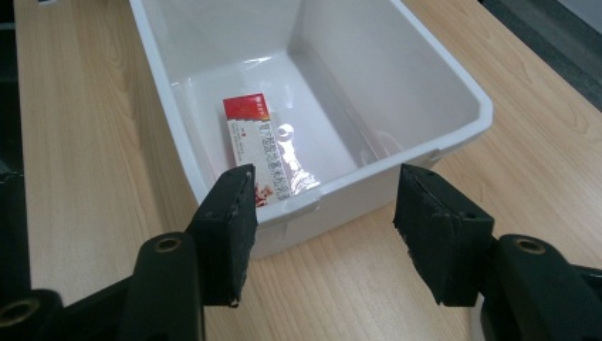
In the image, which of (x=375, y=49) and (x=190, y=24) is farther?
(x=190, y=24)

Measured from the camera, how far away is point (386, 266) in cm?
26.1

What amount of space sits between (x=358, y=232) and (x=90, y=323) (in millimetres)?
234

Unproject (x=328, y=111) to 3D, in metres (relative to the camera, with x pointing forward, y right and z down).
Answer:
(0.331, 0.030, -0.063)

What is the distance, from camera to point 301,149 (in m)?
0.306

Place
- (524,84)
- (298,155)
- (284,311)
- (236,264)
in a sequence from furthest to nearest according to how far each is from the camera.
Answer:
(524,84) > (298,155) > (284,311) > (236,264)

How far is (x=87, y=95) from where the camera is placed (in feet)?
1.056

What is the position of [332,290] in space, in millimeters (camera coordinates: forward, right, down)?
(249, 26, 97)

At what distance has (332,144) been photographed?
12.24 inches

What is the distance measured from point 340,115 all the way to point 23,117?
318 millimetres

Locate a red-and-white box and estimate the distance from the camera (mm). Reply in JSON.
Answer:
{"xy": [259, 145], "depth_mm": 275}

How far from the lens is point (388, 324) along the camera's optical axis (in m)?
0.240

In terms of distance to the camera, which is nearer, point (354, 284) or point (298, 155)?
point (354, 284)

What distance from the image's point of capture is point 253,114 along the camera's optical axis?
0.954 ft

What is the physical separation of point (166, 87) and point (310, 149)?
16.2cm

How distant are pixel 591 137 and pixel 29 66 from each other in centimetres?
63.1

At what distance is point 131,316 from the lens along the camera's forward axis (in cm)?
5.0

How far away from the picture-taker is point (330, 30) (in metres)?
0.314
